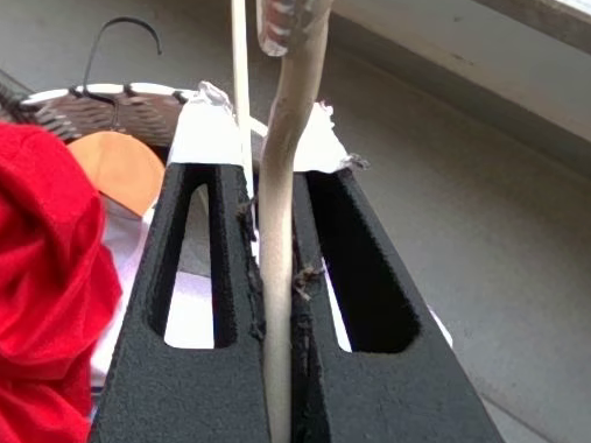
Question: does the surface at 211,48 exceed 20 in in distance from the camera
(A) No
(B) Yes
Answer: B

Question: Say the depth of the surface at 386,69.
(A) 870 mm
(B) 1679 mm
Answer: A

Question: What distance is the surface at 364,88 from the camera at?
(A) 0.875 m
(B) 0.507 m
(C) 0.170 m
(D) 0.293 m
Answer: A

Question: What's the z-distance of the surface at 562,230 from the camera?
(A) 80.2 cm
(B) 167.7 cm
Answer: A

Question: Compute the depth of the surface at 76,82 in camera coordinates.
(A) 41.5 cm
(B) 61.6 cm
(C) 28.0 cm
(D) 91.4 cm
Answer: D

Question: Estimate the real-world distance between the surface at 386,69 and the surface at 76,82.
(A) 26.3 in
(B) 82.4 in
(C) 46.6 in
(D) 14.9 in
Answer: D

